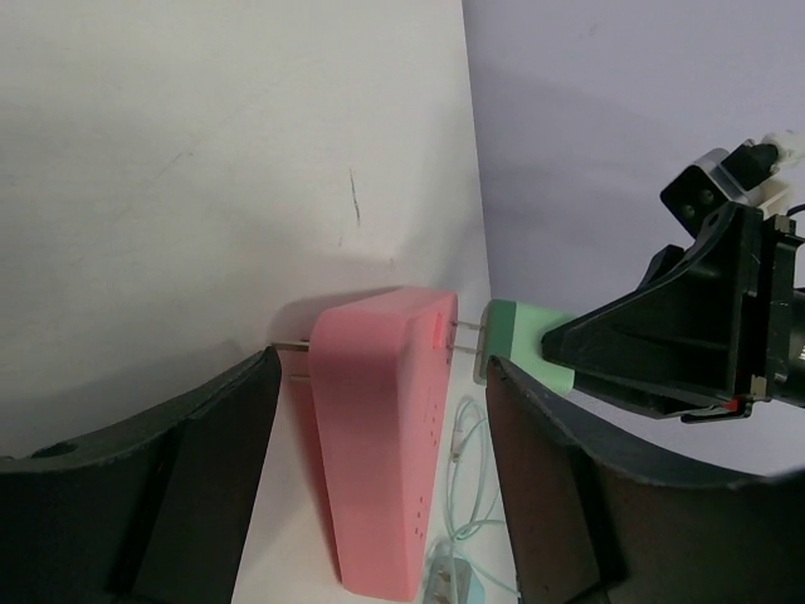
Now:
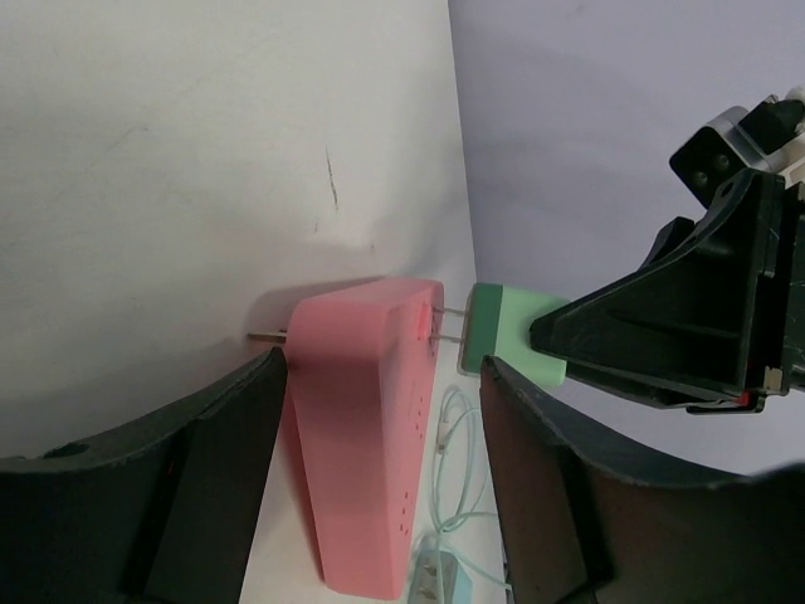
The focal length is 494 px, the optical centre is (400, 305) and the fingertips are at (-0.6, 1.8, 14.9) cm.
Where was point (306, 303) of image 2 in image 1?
[328, 313]
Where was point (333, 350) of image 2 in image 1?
[356, 358]
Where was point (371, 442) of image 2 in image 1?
[387, 444]
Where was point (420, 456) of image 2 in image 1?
[435, 462]
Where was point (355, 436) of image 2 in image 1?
[375, 440]
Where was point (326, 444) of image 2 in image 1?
[344, 446]
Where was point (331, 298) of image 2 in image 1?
[352, 308]
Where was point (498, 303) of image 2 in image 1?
[512, 318]
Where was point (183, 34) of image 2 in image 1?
[225, 66]
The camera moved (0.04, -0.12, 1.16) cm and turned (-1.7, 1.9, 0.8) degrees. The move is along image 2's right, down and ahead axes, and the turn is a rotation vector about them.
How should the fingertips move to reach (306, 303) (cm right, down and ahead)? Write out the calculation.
In image 1: (328, 313)
Lens distortion: small
Without the rotation = (328, 313) rotated by (1.7, -1.9, -0.8) degrees = (311, 299)
Disparity in x = 311 - 306 = 5 px, too small to triangulate
Depth by eye ~ 16.0 cm
Right of the camera = (x - centre x) * depth / focal length = (306 - 400) * 16.0 / 494 = -3.0 cm
Down from the camera = (y - centre y) * depth / focal length = (303 - 305) * 16.0 / 494 = -0.1 cm
Offset = (right, down, depth) - fingertips = (-3.0, -0.1, 16.0) - (-0.6, 1.8, 14.9) = (-2.4, -1.9, 1.1) cm
Between the fingers? no
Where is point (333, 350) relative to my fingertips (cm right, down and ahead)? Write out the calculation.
In image 1: (356, 358)
Lens distortion: small
Without the rotation = (356, 358) rotated by (1.7, -1.9, -0.8) degrees = (340, 344)
Disparity in x = 340 - 333 = 7 px, too small to triangulate
Depth by eye ~ 15.0 cm
Right of the camera = (x - centre x) * depth / focal length = (333 - 400) * 15.0 / 494 = -2.0 cm
Down from the camera = (y - centre y) * depth / focal length = (350 - 305) * 15.0 / 494 = 1.4 cm
Offset = (right, down, depth) - fingertips = (-2.0, 1.4, 15.0) - (-0.6, 1.8, 14.9) = (-1.4, -0.4, 0.1) cm
Between the fingers? yes
